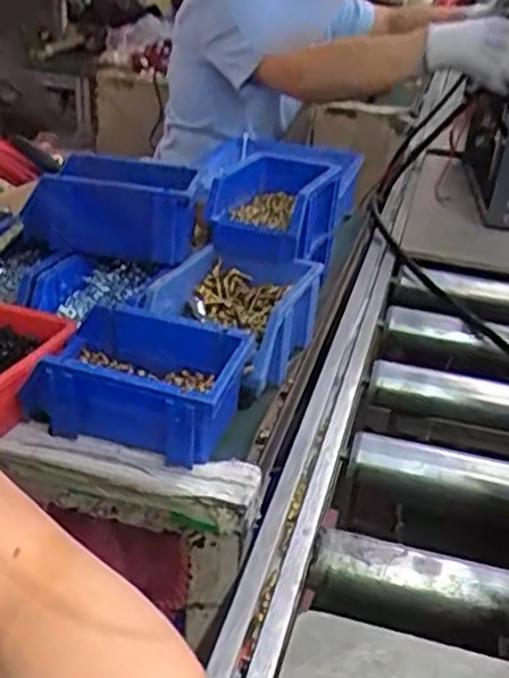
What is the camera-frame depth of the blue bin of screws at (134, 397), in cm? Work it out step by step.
Opposite edges: (40, 362), (235, 413)
Physical size parallel to the image plane ≈ 16.0 cm
Size in the image = √((235 − 40)² + (413 − 362)²) = 202 px
Focal length ≈ 780 px
Depth = focal length × physical size / size in the image = 780 × 16.0 / 202 = 61.8 cm
